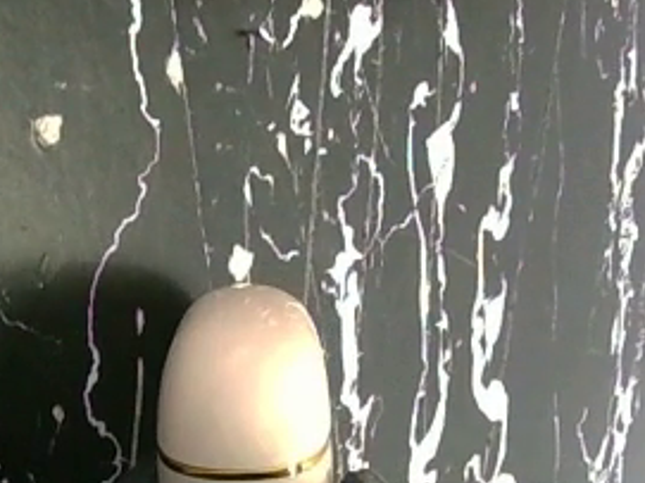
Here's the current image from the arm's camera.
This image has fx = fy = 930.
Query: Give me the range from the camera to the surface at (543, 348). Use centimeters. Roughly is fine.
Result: 31 cm
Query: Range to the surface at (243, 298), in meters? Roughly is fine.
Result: 0.13 m
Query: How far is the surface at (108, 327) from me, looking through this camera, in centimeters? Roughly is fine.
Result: 14 cm
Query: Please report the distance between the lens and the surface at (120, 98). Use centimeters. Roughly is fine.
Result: 14 cm
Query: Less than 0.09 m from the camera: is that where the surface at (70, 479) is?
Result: no
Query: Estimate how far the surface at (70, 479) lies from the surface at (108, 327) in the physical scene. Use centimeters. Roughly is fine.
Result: 2 cm
